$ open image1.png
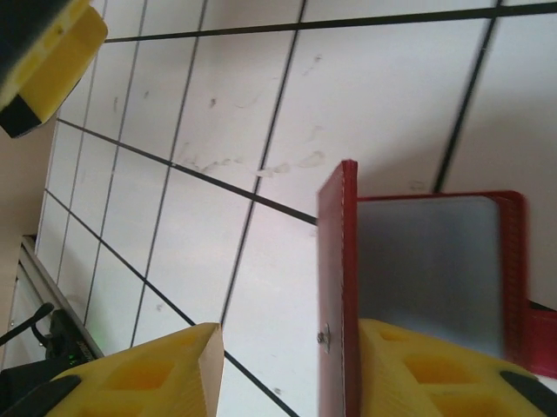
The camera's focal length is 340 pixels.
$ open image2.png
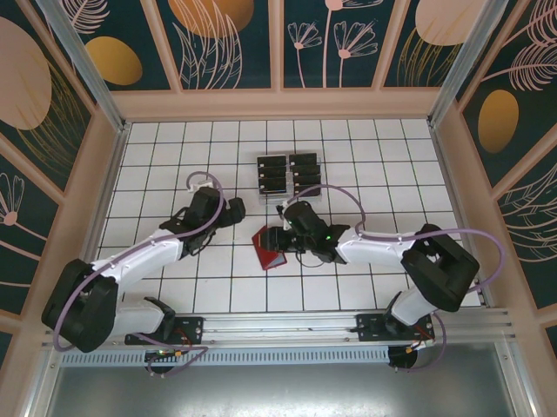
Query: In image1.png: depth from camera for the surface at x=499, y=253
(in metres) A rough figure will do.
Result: roughly 0.12 metres
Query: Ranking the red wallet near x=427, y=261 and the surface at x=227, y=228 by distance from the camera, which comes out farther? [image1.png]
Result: the surface at x=227, y=228
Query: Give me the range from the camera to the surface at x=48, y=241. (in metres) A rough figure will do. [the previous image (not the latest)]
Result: roughly 0.46 metres
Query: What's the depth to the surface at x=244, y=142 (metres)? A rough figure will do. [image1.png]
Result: roughly 0.21 metres
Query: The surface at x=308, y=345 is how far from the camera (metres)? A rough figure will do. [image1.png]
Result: roughly 0.18 metres
